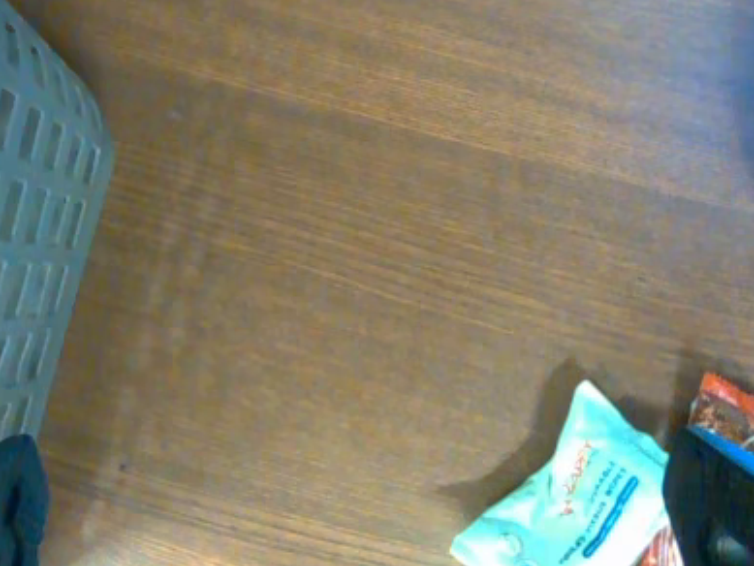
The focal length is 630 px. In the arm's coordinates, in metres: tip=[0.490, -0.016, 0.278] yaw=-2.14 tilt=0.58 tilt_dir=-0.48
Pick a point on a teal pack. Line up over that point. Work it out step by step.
Teal pack: pixel (563, 534)
Where the gripper would land: (385, 357)
Error right in the image ≈ 0.098 m
Error up in the image ≈ -0.093 m
Image right, in the arm's axes = (cos(yaw), sin(yaw)) = (cos(-2.14), sin(-2.14)) = (-0.539, -0.842)
Image up, in the arm's axes = (-sin(yaw), cos(yaw)) = (0.842, -0.539)
Move = error right × image right + error up × image up = 0.098 × (-0.539, -0.842) + (-0.093) × (0.842, -0.539) = (-0.131, -0.032) m
Target = tip + move = (0.490, -0.016) + (-0.131, -0.032) = (0.359, -0.048) m
Distance to move = √((-0.131)² + (-0.032)²) = 0.135 m
Lined up to begin with (within 0.02 m)? 0.135 ≥ 0.02, so no
